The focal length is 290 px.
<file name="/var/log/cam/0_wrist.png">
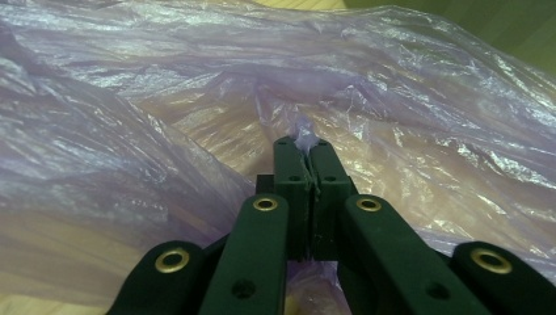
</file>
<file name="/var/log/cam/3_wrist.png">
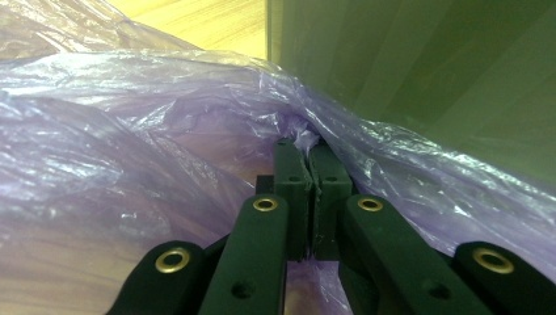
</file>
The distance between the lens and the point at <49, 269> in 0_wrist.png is 10 cm.
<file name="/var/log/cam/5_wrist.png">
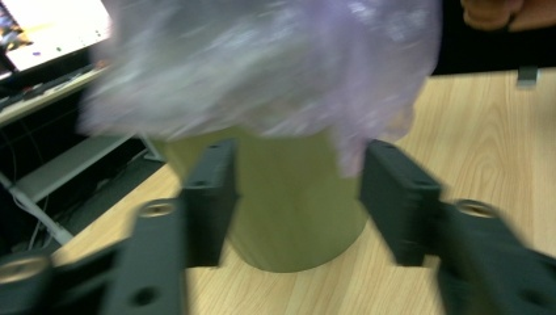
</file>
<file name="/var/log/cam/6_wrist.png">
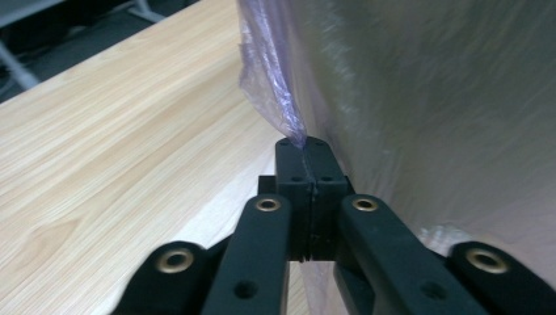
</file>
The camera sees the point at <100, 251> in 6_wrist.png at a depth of 17 cm.
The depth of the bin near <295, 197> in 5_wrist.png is 21 cm.
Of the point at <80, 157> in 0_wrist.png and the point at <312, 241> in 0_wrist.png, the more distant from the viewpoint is the point at <80, 157> in 0_wrist.png.
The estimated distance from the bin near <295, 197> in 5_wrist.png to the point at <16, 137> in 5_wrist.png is 200 cm.
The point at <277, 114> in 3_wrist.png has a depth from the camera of 12 cm.
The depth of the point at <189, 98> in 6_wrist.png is 25 cm.
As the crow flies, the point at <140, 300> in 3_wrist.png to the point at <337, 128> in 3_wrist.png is 8 cm.
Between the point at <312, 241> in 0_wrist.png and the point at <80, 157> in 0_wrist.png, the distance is 10 cm.
